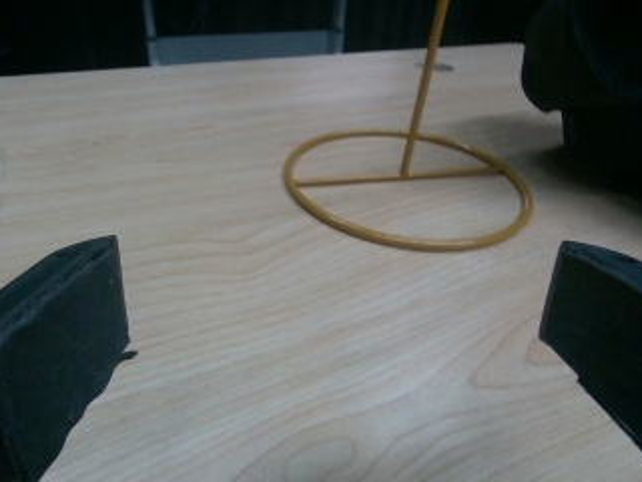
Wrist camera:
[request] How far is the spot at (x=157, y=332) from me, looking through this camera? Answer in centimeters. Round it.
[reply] 17 centimeters
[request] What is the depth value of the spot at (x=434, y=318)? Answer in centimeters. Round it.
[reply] 19 centimeters
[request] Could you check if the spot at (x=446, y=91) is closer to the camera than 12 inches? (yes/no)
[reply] no
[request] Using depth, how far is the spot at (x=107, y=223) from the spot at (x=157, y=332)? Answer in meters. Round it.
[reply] 0.09 meters
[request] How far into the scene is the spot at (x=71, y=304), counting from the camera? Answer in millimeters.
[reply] 69 millimeters
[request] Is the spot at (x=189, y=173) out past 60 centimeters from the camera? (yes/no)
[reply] no
